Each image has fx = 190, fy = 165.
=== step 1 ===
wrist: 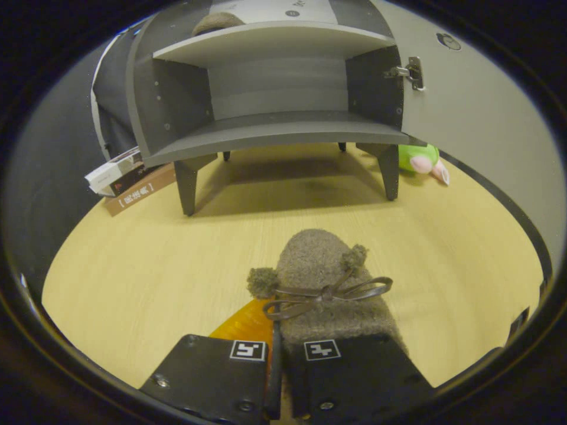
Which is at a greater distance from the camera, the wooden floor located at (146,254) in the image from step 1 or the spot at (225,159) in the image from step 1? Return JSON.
{"value": "spot at (225,159) in the image from step 1"}
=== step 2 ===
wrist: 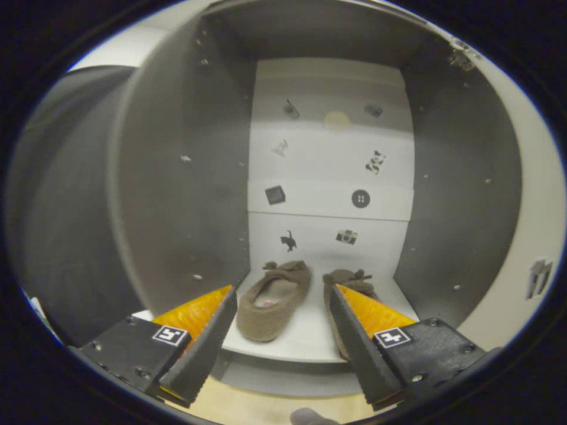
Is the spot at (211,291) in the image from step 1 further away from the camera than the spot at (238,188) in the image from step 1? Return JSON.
{"value": false}
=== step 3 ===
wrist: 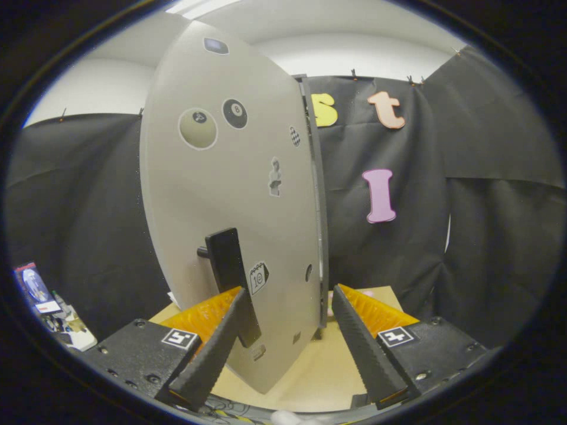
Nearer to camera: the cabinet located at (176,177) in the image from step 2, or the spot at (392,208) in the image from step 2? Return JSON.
{"value": "cabinet located at (176,177) in the image from step 2"}
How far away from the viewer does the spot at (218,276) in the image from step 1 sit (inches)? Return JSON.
{"value_in": 7.7}
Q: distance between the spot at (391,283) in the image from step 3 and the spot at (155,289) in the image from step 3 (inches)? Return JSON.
{"value_in": 61.5}
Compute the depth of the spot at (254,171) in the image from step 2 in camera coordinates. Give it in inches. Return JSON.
{"value_in": 14.7}
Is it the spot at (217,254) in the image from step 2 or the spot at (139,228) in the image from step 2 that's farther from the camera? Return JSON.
{"value": "spot at (217,254) in the image from step 2"}
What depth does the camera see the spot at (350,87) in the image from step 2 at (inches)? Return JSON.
{"value_in": 11.7}
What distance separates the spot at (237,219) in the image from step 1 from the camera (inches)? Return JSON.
{"value_in": 11.5}
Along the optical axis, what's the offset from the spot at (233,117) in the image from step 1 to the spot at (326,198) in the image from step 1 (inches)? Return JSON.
{"value_in": -3.5}
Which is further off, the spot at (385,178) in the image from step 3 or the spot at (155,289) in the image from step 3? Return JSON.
{"value": "spot at (155,289) in the image from step 3"}
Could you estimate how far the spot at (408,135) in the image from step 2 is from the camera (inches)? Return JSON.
{"value_in": 11.8}
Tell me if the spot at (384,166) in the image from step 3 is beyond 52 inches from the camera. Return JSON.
{"value": false}
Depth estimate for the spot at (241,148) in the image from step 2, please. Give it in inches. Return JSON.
{"value_in": 12.6}
